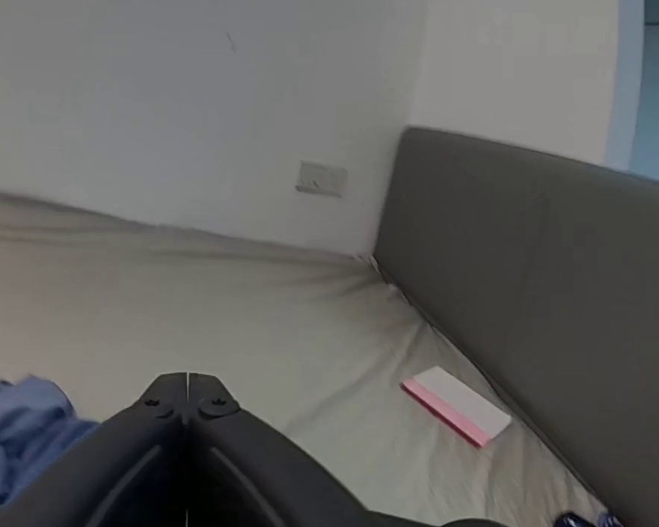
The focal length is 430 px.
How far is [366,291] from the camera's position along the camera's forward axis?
4.234 ft

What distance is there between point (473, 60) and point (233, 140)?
31.53 inches

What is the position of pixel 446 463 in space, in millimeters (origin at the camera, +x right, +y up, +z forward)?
(212, -327, 663)

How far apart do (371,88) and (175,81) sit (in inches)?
26.36

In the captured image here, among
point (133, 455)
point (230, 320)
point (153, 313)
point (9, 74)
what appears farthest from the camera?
point (9, 74)

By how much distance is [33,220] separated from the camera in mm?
1022

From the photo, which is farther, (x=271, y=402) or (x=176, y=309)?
(x=176, y=309)

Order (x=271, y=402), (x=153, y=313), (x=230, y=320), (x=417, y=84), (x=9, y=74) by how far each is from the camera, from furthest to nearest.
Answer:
1. (x=417, y=84)
2. (x=9, y=74)
3. (x=230, y=320)
4. (x=153, y=313)
5. (x=271, y=402)

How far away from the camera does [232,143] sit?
1312mm

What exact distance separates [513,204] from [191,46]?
102.6 centimetres

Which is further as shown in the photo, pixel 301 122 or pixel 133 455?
pixel 301 122

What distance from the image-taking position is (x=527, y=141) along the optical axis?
980mm

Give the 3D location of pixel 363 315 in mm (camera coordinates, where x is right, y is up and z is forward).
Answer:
(93, -136, 1123)

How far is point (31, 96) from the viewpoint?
103.0 cm

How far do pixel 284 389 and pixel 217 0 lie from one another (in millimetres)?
1141

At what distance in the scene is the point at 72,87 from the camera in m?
1.069

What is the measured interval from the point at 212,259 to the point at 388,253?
0.601m

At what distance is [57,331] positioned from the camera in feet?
2.130

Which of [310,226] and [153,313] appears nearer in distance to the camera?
[153,313]

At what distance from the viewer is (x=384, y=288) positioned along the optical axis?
53.28 inches

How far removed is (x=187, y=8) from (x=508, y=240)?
3.686 ft

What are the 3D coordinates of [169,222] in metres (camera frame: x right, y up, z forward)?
(-0.531, 0.133, 1.341)

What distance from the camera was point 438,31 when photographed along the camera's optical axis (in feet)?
4.321
